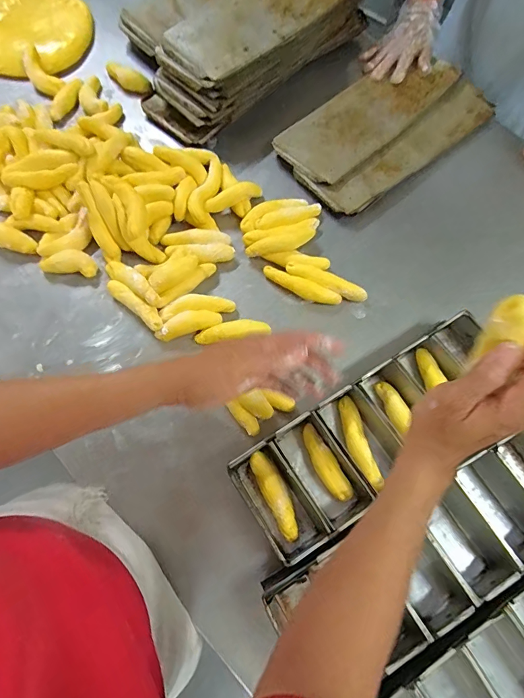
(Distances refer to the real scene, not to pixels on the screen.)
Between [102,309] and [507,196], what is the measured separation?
850 millimetres

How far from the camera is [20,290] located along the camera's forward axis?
28.21 inches

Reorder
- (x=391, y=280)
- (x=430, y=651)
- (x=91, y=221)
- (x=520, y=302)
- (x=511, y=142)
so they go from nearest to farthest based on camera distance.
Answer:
(x=520, y=302), (x=430, y=651), (x=91, y=221), (x=391, y=280), (x=511, y=142)

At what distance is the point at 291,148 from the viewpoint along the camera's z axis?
0.817 metres

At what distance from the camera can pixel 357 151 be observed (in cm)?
81.6

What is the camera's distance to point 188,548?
59.1 cm

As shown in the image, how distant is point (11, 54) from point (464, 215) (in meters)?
1.055

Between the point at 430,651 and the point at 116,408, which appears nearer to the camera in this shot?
the point at 116,408

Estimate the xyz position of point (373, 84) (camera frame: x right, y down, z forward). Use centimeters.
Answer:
(26.0, -61.8, 91.5)

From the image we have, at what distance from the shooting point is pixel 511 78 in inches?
38.05

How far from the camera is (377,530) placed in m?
0.340

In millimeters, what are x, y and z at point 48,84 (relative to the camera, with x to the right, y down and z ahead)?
(-476, -592, 877)

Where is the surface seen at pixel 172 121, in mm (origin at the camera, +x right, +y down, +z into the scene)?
(-191, -489, 842)

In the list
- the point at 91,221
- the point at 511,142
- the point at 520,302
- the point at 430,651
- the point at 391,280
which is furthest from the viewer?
the point at 511,142

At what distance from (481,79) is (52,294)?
45.11 inches

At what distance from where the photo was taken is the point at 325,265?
73.1cm

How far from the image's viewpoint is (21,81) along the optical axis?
0.896 m

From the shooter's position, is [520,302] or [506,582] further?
[506,582]

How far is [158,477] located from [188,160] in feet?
1.959

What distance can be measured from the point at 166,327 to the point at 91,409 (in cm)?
31.8

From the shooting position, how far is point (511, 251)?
30.79 inches

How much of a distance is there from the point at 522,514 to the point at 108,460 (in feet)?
2.123
